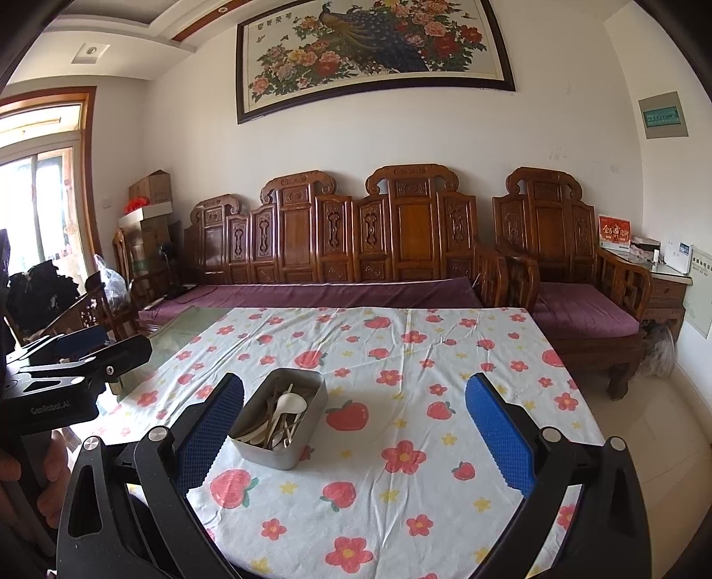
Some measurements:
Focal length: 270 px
Q1. Range to the point at (187, 197)?
(A) 90 centimeters (B) 182 centimeters
A1. (B)

Q2. Range to the point at (453, 511)?
(A) 27 centimeters (B) 38 centimeters
A2. (A)

Q3. Range to the point at (527, 353)?
(A) 57 centimeters (B) 111 centimeters
A3. (A)

Q4. Range to the point at (398, 169)?
(A) 84 centimeters (B) 31 centimeters (C) 138 centimeters (D) 51 centimeters
A4. (C)

Q5. Range to the point at (478, 104)?
(A) 164 centimeters (B) 115 centimeters
A5. (B)

Q6. Range to the point at (463, 368)?
(A) 57 centimeters (B) 97 centimeters
A6. (A)

Q7. If you stretched a string from the point at (187, 197) straight to the point at (527, 353), how long would it be?
(A) 239 centimeters (B) 345 centimeters
A7. (A)

Q8. i need the depth for the point at (476, 135)
(A) 123 centimeters (B) 68 centimeters (C) 38 centimeters
A8. (A)

